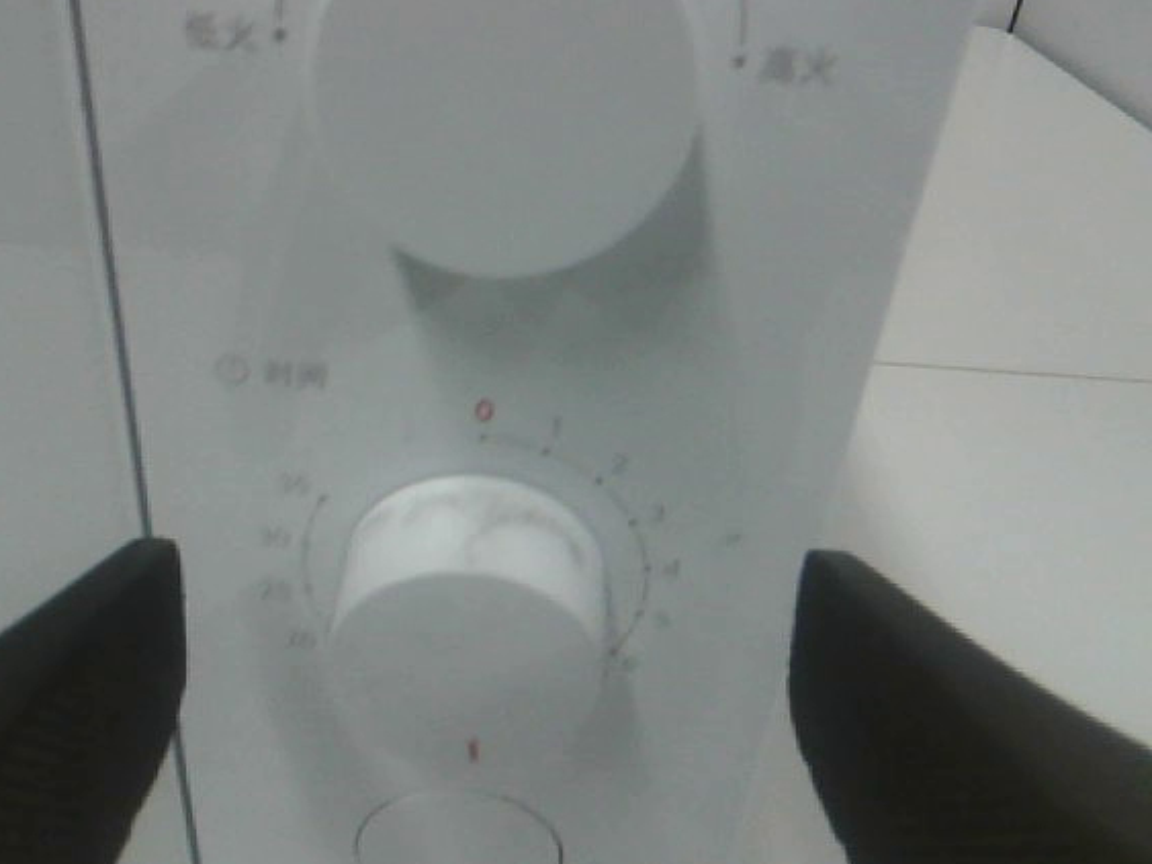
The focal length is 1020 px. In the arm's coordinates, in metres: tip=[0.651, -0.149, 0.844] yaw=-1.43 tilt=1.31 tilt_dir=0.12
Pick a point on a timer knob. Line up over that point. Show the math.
Timer knob: pixel (467, 605)
Where the gripper would land: (497, 636)
Error right in the picture ~ -0.004 m
Error up in the picture ~ 0.003 m
Picture right, in the arm's axes = (cos(yaw), sin(yaw)) = (cos(-1.43), sin(-1.43)) = (0.140, -0.990)
Picture up, in the arm's axes = (-sin(yaw), cos(yaw)) = (0.990, 0.140)
Move = error right * picture right + error up * picture up = -0.004 * (0.140, -0.990) + 0.003 * (0.990, 0.140) = (0.002, 0.004) m
New position = tip + move = (0.651, -0.149) + (0.002, 0.004) = (0.653, -0.145) m
Distance to move = sqrt(0.002**2 + 0.004**2) = 0.004 m
Lined up to begin with (within 0.02 m)? 0.004 < 0.02, so yes
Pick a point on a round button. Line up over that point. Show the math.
Round button: pixel (455, 842)
Where the gripper would land: (497, 636)
Error right in the picture ~ -0.001 m
Error up in the picture ~ 0.013 m (measured parallel to the ground, though from here the point appears below the landing spot)
Picture right, in the arm's axes = (cos(yaw), sin(yaw)) = (cos(-1.43), sin(-1.43)) = (0.140, -0.990)
Picture up, in the arm's axes = (-sin(yaw), cos(yaw)) = (0.990, 0.140)
Move = error right * picture right + error up * picture up = -0.001 * (0.140, -0.990) + 0.013 * (0.990, 0.140) = (0.013, 0.003) m
New position = tip + move = (0.651, -0.149) + (0.013, 0.003) = (0.664, -0.146) m
Distance to move = sqrt(0.013**2 + 0.003**2) = 0.013 m
Lined up to begin with (within 0.02 m)? 0.013 < 0.02, so yes
